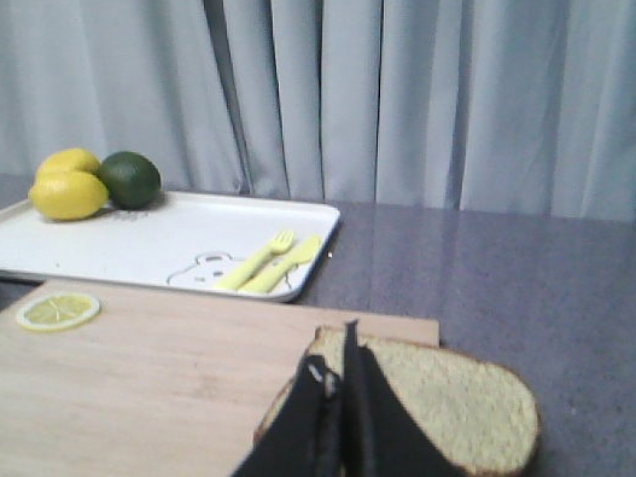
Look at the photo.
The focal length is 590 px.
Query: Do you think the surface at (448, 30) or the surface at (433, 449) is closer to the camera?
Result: surface at (433, 449)
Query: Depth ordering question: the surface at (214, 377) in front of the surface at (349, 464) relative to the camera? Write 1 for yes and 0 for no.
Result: 0
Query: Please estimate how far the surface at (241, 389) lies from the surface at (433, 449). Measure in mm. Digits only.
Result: 306
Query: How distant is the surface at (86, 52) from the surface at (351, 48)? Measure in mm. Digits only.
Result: 364
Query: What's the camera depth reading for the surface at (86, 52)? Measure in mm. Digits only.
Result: 819
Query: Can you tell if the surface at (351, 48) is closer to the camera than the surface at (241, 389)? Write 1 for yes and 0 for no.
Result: 0
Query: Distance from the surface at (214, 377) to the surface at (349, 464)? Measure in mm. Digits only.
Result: 301
